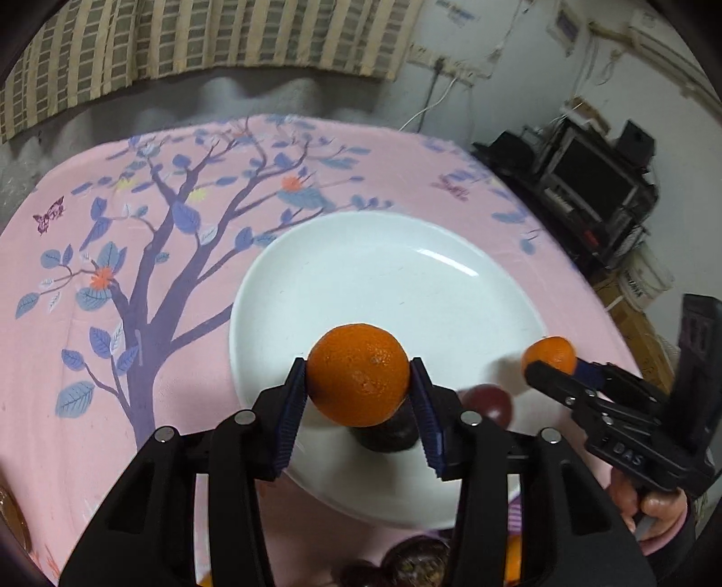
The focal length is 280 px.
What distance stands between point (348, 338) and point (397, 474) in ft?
0.326

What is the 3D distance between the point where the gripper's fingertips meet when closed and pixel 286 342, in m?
0.068

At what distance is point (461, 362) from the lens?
208 mm

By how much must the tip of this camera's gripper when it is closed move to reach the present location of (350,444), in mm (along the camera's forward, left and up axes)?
(17, 4, -52)

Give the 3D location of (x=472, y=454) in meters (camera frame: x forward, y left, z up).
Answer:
(0.061, -0.031, -0.042)

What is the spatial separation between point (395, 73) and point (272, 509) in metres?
0.974

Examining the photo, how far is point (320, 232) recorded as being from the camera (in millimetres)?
228

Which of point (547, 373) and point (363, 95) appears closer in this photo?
point (547, 373)

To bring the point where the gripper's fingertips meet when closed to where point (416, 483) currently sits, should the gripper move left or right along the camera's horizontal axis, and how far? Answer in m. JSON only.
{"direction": "right", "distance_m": 0.036}

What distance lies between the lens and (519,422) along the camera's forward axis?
181mm

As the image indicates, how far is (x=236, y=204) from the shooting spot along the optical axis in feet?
0.853

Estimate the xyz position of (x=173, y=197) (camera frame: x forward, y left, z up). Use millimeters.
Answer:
(244, 203, 110)

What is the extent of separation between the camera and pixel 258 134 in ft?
1.187

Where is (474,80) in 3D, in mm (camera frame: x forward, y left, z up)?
(825, -491, 910)

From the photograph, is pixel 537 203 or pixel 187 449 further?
pixel 537 203

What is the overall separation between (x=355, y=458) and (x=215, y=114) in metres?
0.964

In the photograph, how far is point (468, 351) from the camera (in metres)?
0.217

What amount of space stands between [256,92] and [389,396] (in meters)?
0.945

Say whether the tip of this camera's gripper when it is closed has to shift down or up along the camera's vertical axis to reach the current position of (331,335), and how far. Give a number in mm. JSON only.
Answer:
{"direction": "up", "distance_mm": 19}

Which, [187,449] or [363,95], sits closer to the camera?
[187,449]

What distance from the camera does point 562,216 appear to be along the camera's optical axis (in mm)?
787

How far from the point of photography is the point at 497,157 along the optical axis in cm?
95.0

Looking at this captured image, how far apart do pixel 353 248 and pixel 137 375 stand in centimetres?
20.3

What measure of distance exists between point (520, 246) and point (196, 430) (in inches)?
16.43

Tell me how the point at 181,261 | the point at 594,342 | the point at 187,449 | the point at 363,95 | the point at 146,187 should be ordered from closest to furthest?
the point at 187,449
the point at 181,261
the point at 146,187
the point at 594,342
the point at 363,95

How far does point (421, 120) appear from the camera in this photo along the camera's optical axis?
0.931 metres

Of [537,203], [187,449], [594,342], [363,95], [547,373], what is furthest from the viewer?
[537,203]
